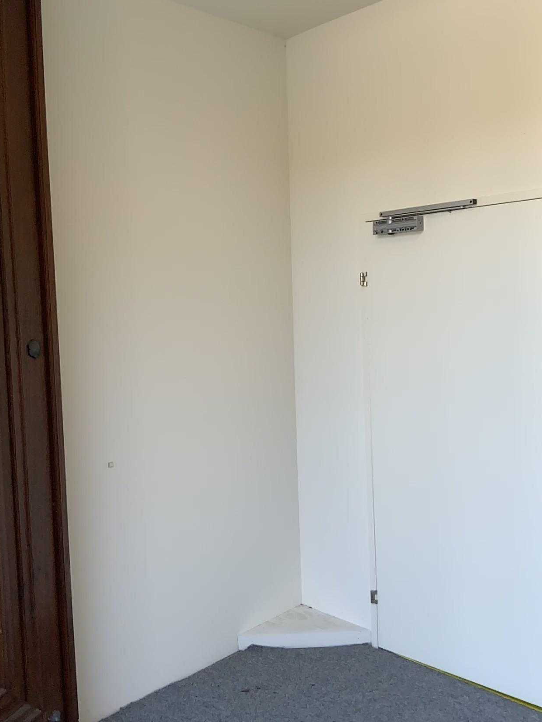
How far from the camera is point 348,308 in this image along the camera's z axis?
130 inches

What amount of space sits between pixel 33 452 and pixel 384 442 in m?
1.59

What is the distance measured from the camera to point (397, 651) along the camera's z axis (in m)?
3.27

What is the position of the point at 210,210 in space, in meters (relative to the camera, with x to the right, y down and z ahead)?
(-0.28, -0.70, 3.20)

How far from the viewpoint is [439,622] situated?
3113 millimetres

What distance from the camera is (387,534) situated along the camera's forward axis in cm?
327

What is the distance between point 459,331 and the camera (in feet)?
9.57

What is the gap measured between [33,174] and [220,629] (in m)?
2.23

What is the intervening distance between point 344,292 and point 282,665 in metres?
1.72

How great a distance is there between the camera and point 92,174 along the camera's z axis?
8.97 ft

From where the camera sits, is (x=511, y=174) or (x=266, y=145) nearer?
(x=511, y=174)

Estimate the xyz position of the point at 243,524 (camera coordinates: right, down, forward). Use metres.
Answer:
(-0.14, 0.80, 3.45)

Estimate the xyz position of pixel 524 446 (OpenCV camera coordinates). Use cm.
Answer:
(99, 33, 276)

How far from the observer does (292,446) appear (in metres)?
3.60

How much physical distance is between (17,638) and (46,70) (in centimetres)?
200

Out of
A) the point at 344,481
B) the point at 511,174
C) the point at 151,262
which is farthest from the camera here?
the point at 344,481

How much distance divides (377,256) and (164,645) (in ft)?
6.41

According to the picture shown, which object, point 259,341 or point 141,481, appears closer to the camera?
point 141,481

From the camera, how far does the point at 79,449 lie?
2.75 metres

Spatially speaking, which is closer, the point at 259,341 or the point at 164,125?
the point at 164,125

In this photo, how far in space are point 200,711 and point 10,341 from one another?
5.61 feet

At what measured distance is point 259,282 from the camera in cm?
346

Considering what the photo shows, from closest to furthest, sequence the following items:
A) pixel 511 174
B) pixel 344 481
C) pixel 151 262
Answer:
pixel 511 174 → pixel 151 262 → pixel 344 481
